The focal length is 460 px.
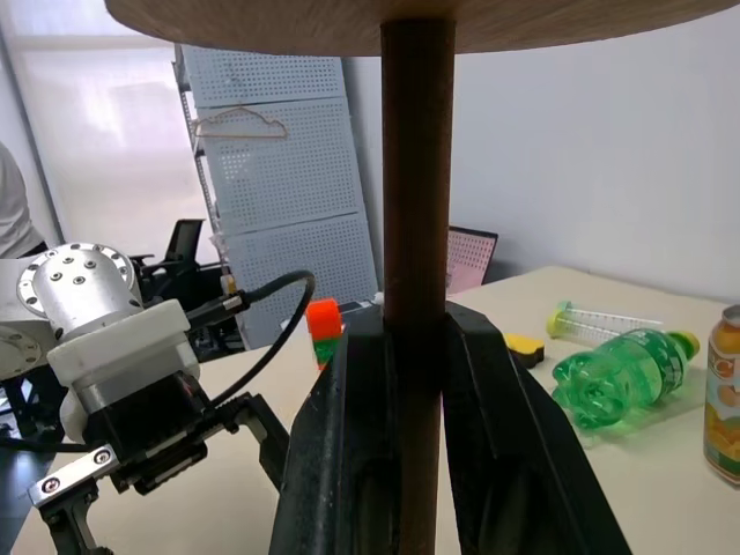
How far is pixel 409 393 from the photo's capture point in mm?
87

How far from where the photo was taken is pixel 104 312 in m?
0.215

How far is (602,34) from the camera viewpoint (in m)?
0.092

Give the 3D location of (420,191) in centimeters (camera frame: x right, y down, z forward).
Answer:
(1.0, -1.5, 8.0)

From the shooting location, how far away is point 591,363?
1.177 feet

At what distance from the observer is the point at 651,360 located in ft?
1.192

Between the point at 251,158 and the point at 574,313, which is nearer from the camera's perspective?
the point at 574,313

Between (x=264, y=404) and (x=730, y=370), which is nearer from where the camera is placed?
(x=264, y=404)

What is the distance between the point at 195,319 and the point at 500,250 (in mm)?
786

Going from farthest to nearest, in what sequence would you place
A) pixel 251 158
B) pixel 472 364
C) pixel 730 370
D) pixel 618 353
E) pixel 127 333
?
pixel 251 158 > pixel 618 353 > pixel 730 370 > pixel 127 333 > pixel 472 364

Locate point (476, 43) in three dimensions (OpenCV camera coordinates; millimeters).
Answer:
(24, -50, 97)

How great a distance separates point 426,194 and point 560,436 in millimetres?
43

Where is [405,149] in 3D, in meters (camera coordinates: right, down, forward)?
(0.007, -0.022, 0.079)

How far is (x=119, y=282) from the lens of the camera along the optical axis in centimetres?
23.8

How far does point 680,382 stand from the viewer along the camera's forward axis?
0.373 m

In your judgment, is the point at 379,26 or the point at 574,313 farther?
the point at 574,313

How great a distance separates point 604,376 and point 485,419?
13.18 inches

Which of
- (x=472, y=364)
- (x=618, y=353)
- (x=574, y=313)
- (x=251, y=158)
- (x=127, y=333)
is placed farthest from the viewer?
(x=251, y=158)

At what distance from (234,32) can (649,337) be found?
40.9 centimetres

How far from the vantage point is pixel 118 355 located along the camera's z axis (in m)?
0.172

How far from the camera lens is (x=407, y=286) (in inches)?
3.27

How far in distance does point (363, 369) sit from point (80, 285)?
0.211 meters

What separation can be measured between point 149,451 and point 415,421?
0.148 meters
